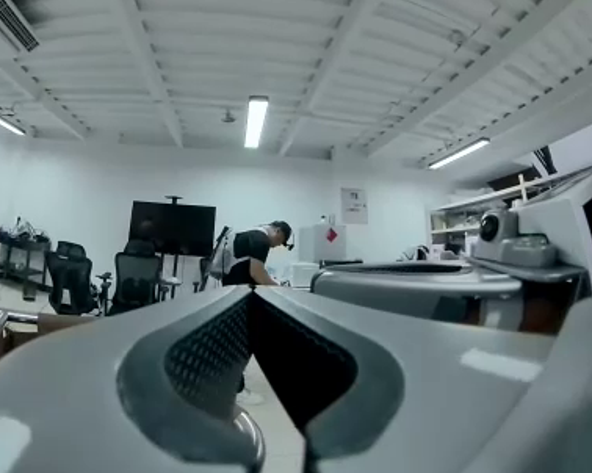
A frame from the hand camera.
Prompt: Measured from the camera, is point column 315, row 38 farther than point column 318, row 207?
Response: Nope

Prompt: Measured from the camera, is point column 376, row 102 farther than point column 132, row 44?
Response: Yep

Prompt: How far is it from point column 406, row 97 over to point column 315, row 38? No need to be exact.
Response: Approximately 1.6 m

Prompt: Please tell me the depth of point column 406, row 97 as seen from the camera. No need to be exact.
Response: Approximately 2.7 m

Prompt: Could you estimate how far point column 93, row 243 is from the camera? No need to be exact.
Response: Approximately 2.7 m

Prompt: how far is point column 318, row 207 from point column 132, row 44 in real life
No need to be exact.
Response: Approximately 3.3 m

